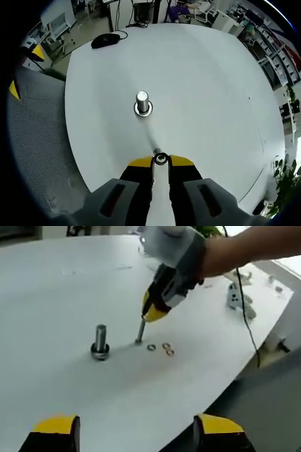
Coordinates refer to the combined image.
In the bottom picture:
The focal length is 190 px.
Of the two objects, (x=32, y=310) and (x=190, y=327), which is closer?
(x=32, y=310)

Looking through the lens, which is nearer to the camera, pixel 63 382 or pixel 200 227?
pixel 63 382

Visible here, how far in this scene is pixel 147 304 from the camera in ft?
1.168

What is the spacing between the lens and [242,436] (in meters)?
0.079

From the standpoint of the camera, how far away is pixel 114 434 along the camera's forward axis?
0.249 metres

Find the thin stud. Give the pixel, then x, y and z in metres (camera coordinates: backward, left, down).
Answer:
(141, 330), at (-0.389, 0.018, -0.017)

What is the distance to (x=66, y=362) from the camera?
326 mm

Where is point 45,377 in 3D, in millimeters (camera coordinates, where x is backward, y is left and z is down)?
(-288, 178, 68)

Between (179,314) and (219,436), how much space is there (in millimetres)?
480

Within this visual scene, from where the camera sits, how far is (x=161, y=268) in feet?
1.068

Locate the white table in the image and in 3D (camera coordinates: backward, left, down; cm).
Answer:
(22, 304), at (-41.9, 33.6, -9.1)

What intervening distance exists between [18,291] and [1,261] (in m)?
0.355

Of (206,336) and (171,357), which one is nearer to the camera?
(171,357)

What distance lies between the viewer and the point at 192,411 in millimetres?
310

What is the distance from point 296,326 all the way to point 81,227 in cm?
431.5

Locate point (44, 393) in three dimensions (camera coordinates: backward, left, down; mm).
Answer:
(-265, 168, 90)

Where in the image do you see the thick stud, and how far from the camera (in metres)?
(100, 342), 0.330 metres

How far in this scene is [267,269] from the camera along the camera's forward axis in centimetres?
201.5

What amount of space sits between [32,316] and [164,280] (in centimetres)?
31.7

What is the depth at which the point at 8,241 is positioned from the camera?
320.0 cm
